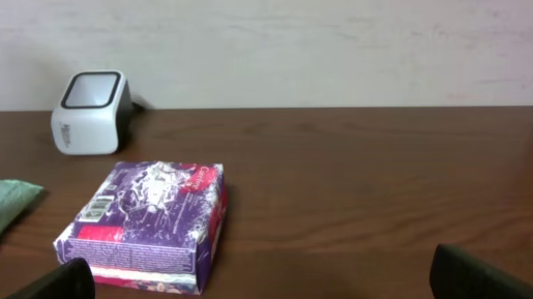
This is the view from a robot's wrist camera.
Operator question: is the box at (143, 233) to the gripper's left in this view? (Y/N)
Y
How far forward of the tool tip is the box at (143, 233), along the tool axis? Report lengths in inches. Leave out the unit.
5.5
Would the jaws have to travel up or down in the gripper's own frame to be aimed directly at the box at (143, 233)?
down
